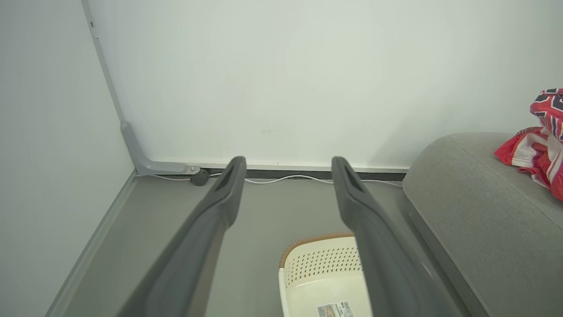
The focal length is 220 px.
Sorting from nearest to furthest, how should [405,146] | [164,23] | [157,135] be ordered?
[164,23]
[157,135]
[405,146]

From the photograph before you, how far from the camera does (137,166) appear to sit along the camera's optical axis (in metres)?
0.629

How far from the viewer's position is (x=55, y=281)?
358 millimetres

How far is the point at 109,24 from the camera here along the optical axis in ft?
1.466

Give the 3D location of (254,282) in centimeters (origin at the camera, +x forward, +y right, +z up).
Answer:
(48.7, -6.2, -29.6)

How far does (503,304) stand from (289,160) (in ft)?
1.938

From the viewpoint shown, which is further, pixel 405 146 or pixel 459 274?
pixel 405 146

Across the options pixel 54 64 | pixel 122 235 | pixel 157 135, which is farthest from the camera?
pixel 157 135

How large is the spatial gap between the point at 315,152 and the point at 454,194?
15.25 inches

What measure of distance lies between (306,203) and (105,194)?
542 millimetres

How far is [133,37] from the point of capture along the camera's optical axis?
0.468 metres

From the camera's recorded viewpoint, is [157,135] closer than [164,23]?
No

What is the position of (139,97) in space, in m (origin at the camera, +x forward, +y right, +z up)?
(0.550, -0.372, 0.146)

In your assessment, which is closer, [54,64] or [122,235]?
[54,64]

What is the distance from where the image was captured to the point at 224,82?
557mm

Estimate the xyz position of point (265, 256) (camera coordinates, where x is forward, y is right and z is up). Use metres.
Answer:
(0.539, -0.040, -0.261)

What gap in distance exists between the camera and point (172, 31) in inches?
18.61

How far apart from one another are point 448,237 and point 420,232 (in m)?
0.122

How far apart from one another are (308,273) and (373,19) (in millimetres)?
615

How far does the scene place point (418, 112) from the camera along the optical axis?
0.673m

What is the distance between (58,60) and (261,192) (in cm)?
56.6

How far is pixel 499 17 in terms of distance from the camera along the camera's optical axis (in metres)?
0.514

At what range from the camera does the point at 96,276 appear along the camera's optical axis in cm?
45.0
